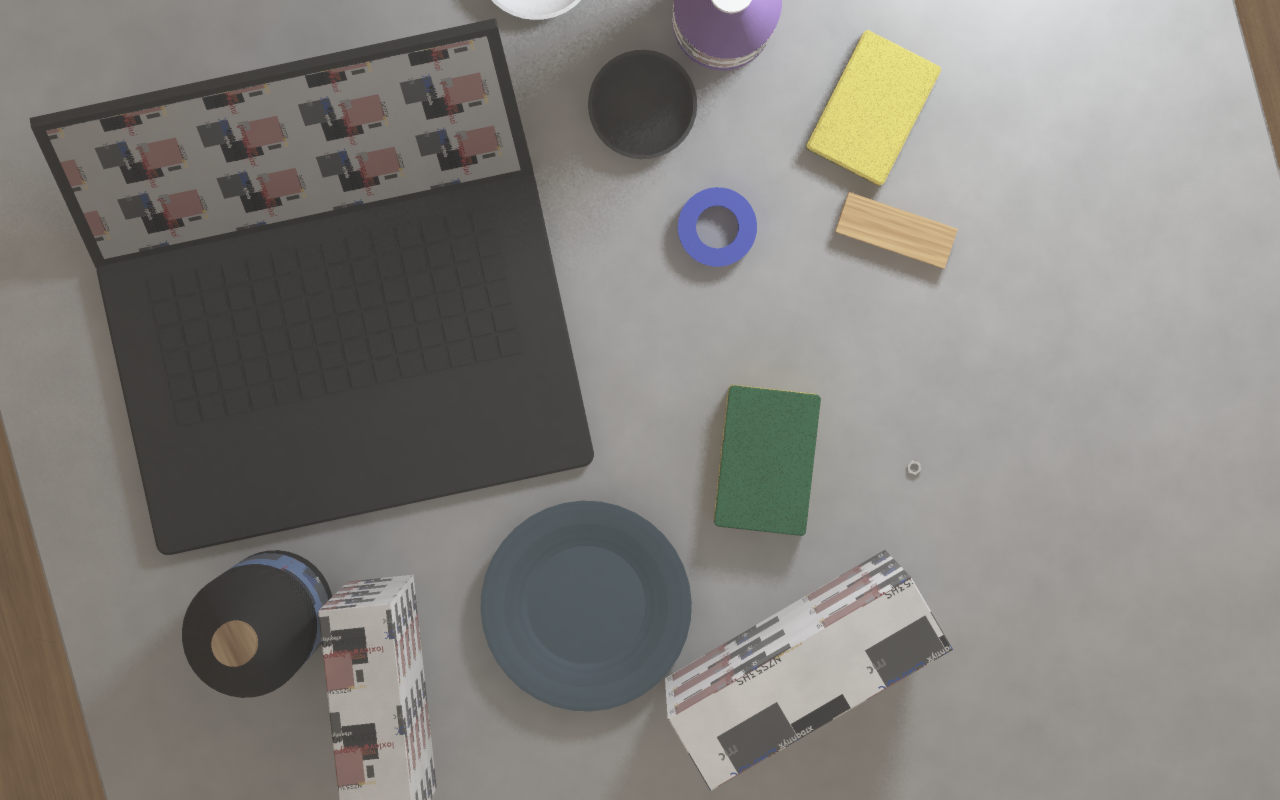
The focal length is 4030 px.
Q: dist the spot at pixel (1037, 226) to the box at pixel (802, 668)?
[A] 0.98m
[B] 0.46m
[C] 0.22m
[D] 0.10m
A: B
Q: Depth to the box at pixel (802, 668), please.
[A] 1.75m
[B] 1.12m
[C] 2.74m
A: C
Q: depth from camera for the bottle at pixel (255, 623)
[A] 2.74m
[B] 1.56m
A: A
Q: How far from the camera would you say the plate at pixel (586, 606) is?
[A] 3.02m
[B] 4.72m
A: A
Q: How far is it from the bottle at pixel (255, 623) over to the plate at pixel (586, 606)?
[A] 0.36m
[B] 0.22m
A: A
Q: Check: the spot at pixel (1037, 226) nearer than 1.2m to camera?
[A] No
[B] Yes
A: A
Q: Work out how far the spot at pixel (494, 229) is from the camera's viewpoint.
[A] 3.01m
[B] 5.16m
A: A
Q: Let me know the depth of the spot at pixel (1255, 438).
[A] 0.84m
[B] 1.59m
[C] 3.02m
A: C
